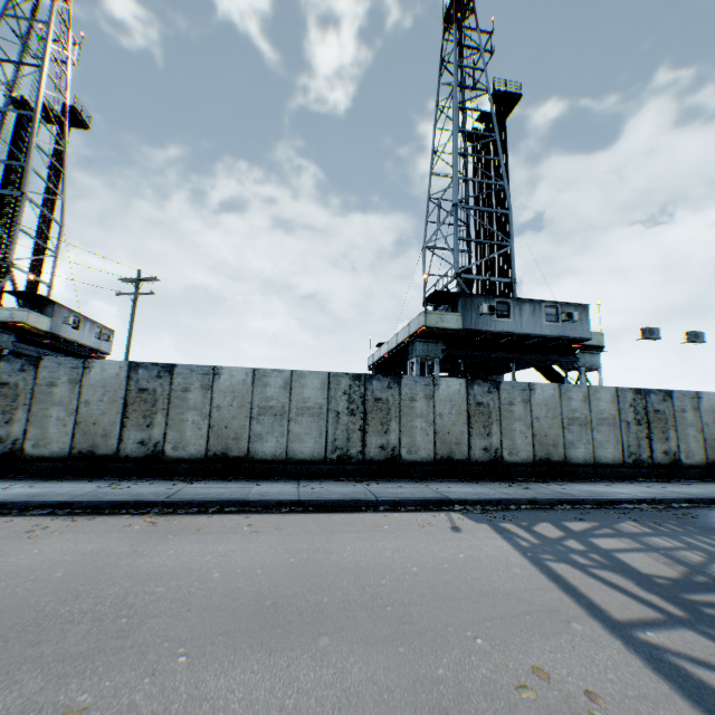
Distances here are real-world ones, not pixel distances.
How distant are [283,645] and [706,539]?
8.24 metres

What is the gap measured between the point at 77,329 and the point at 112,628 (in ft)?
82.7

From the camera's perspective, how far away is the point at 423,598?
4.18m

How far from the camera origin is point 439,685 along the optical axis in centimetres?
279

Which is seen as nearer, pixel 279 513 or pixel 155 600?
pixel 155 600

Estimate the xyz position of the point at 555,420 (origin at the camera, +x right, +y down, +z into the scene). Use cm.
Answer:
(724, 230, 1305)

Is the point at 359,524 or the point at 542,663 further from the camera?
the point at 359,524

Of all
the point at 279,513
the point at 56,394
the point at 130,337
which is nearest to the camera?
the point at 279,513

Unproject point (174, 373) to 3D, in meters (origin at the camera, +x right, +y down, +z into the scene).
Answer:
(-5.68, 0.50, 11.12)

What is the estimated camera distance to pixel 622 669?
3.03 meters

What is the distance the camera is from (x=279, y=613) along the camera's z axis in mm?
3744

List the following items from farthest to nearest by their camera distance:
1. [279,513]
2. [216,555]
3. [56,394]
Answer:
[56,394]
[279,513]
[216,555]

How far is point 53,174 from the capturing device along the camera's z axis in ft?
83.5

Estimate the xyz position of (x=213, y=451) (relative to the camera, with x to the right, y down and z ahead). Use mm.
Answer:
(-4389, 2886, 10930)

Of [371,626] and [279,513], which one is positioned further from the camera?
[279,513]

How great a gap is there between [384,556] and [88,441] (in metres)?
9.64

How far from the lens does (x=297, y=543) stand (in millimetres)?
5906

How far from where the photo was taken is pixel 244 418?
1124 cm

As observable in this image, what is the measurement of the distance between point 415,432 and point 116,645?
9.81 metres

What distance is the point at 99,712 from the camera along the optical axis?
2.44 metres

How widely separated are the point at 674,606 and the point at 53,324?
27.0 meters

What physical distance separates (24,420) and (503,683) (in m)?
13.0

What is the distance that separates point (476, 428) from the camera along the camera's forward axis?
12484 millimetres
